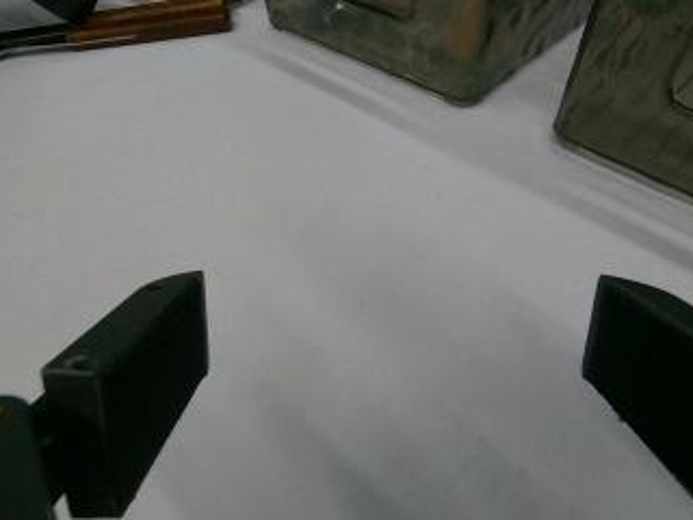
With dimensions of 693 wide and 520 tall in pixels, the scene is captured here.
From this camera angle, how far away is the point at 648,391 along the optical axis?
0.259 ft

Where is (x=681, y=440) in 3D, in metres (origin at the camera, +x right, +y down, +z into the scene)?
(0.052, 0.028, 0.073)

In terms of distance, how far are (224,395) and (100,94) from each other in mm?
197

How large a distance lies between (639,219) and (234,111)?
18.2cm

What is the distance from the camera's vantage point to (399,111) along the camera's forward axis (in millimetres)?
220

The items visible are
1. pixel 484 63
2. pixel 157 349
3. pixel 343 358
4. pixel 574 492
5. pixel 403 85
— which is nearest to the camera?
pixel 157 349

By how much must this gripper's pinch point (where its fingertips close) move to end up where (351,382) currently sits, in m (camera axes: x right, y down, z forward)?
(-0.008, 0.029, 0.026)

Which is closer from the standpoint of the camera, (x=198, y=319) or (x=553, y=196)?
(x=198, y=319)

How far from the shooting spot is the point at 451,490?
0.387 feet

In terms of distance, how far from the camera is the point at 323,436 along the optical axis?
0.423 ft

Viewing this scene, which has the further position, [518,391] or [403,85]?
[403,85]

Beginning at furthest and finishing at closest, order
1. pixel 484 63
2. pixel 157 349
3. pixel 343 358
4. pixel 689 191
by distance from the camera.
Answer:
pixel 484 63, pixel 689 191, pixel 343 358, pixel 157 349

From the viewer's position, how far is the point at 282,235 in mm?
177

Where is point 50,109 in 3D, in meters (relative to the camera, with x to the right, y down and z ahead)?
(-0.156, -0.080, 0.247)

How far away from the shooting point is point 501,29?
20.2 cm

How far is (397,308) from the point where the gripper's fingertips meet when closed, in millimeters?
43

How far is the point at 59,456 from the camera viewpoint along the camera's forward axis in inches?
2.42

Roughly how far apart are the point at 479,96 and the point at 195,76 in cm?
15.0

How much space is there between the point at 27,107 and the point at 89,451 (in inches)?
10.15

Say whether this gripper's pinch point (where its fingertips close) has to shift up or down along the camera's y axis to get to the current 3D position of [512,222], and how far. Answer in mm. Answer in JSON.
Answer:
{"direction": "up", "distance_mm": 20}

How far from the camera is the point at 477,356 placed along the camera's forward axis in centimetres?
14.1

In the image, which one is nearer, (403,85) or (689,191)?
(689,191)

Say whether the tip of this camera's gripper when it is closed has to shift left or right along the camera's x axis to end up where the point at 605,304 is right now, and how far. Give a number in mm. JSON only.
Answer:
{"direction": "right", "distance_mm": 40}

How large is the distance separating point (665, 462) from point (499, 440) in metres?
0.05

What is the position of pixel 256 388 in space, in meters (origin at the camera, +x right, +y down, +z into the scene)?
(-0.027, 0.038, 0.139)

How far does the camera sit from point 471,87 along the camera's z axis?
8.38 inches

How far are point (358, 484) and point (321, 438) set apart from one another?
15 millimetres
